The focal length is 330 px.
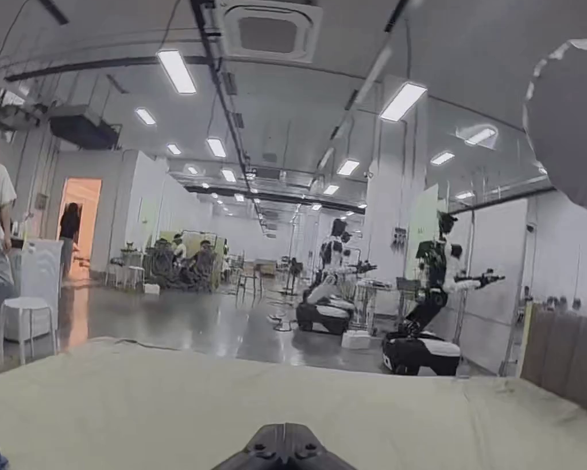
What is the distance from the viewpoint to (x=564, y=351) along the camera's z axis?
990mm

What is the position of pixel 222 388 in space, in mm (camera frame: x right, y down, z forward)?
(-211, 448, 875)

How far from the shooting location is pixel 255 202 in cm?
830.9

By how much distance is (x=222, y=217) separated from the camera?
27.362ft

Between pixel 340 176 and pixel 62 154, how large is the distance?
7222 millimetres

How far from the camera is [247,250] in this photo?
8.17m

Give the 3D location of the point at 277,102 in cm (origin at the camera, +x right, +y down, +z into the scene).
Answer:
(-39.9, -354.1, 833.5)

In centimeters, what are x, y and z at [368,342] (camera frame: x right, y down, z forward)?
(87.7, 121.8, 356.6)

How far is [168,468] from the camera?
0.44m

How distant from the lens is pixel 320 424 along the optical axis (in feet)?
2.33

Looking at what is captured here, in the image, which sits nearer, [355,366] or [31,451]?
[31,451]

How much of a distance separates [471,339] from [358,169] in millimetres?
5890

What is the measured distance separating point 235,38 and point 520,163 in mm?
9017

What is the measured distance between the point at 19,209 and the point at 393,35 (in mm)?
8019

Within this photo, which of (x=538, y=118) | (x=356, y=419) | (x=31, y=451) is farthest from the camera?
(x=538, y=118)

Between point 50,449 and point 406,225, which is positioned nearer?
point 50,449

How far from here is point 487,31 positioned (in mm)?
4202

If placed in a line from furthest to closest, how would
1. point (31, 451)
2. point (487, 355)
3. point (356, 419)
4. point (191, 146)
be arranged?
point (191, 146) → point (487, 355) → point (356, 419) → point (31, 451)

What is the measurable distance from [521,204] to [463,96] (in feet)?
16.77

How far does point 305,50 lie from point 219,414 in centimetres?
375.9

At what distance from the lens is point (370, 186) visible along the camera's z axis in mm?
6730

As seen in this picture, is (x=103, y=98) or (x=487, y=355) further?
(x=103, y=98)

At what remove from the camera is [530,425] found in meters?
0.71
